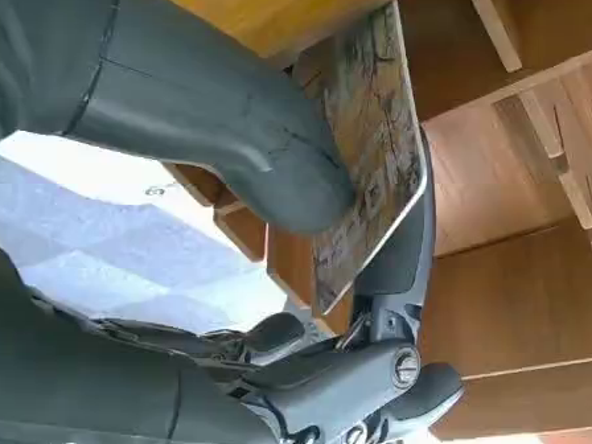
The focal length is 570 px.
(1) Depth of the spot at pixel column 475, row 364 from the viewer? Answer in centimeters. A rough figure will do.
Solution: Approximately 20 centimeters.
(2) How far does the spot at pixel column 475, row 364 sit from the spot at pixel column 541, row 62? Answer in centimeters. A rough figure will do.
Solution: Approximately 12 centimeters.
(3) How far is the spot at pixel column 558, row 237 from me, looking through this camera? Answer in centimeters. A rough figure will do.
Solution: Approximately 20 centimeters.
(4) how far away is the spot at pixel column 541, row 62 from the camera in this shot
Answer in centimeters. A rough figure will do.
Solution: Approximately 13 centimeters.
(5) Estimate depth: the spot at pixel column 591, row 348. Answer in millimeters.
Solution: Approximately 179 millimeters.
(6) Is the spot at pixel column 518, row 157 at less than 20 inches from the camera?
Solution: Yes.
